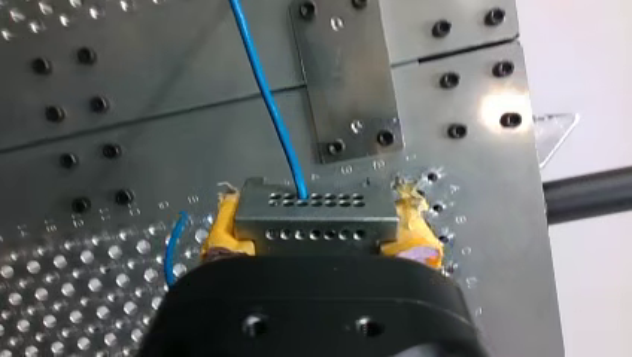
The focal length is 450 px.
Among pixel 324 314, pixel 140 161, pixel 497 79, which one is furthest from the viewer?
pixel 140 161

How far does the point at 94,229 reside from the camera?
0.30 m

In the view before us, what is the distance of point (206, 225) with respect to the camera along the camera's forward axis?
0.29m

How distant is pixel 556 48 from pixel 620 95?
0.171 ft

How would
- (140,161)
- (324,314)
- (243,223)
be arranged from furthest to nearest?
(140,161) > (243,223) > (324,314)

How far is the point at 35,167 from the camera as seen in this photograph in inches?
11.54

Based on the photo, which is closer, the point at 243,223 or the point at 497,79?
the point at 243,223

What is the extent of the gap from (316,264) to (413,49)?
0.664 ft

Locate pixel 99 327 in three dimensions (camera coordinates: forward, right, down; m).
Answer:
(0.308, -0.148, 0.100)

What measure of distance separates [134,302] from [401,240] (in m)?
0.24

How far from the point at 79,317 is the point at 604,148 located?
0.37 meters

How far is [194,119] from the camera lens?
279 millimetres

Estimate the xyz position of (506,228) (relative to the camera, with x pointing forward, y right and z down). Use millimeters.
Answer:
(272, 116, 27)

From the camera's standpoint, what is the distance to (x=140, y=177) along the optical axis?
28.8cm

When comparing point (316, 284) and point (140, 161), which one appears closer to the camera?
point (316, 284)

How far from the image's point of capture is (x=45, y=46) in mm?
279

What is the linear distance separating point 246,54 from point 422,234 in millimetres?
182

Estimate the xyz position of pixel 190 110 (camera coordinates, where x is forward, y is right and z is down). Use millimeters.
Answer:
(278, -78, -45)

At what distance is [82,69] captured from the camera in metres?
0.28

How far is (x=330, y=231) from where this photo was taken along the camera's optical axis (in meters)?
0.13

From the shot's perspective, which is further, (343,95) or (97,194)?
(97,194)

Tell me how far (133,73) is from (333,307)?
0.25 m

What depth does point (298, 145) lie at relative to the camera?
0.28 meters
